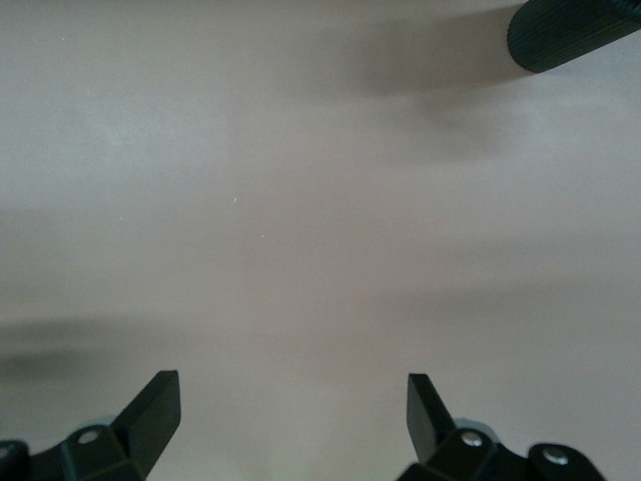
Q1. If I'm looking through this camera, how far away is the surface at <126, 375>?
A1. Approximately 0.624 metres.

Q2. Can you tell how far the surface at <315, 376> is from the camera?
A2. Approximately 0.626 metres.

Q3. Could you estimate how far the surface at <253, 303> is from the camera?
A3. Approximately 0.603 metres.

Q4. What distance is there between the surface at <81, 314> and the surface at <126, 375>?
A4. Approximately 0.121 metres.

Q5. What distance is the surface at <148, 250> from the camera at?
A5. Approximately 0.586 metres.

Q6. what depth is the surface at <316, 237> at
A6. Approximately 0.585 metres.

